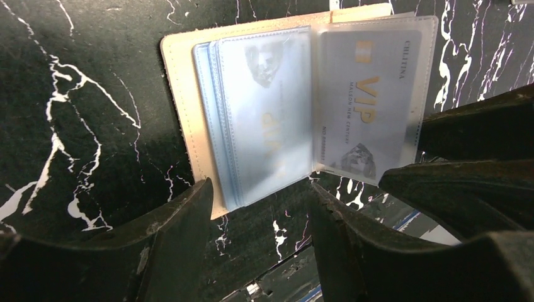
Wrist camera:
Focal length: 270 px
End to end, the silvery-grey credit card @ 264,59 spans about 9.3 cm.
